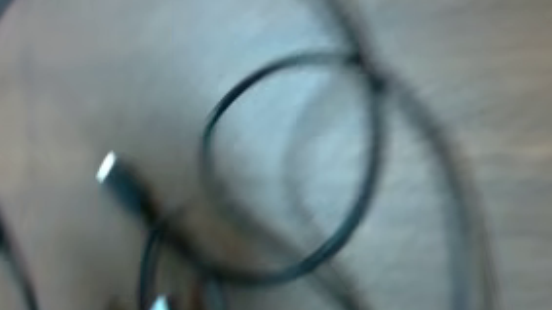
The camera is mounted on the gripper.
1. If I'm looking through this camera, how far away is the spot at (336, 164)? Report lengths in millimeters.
About 229 mm
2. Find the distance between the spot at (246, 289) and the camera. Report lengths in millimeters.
About 254 mm
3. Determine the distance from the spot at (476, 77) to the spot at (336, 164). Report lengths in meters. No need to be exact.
About 0.06 m
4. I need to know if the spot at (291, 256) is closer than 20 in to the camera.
Yes
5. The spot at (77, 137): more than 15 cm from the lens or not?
Yes
